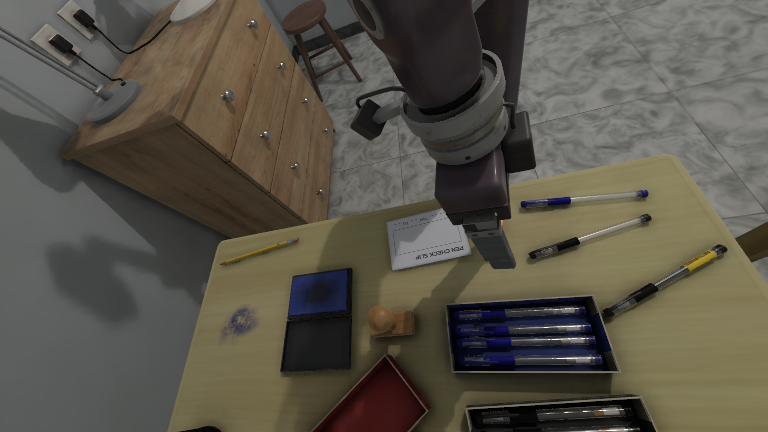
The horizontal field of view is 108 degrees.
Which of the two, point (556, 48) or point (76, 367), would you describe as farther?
point (556, 48)

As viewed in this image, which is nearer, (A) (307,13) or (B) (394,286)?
(B) (394,286)

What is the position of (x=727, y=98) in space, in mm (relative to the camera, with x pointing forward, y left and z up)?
(1114, -1367, 468)

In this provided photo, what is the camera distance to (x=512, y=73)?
529 millimetres

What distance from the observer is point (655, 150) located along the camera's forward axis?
1.110 m

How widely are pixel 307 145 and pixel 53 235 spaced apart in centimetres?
87.2

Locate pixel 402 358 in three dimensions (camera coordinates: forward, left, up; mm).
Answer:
(375, -25, -191)

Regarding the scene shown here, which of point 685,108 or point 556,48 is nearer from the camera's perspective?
point 685,108

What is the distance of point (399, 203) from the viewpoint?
1375mm

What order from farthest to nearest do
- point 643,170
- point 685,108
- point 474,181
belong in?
point 685,108
point 643,170
point 474,181

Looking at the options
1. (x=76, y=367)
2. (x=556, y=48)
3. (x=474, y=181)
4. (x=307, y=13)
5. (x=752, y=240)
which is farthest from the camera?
(x=307, y=13)

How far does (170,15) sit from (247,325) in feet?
4.153

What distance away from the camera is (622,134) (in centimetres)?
118.1

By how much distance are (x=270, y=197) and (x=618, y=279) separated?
0.992m

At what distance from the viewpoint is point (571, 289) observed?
0.350 m

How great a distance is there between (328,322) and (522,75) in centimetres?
163.4

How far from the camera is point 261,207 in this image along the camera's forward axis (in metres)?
1.082

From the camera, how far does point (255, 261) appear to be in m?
0.530

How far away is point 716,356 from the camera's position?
28.4 cm

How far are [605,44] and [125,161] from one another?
6.899 ft

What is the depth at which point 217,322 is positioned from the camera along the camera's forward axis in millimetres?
494

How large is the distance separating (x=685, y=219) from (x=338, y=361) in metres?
0.484

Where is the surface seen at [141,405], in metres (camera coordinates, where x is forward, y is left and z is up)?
(0.871, 0.755, -0.590)
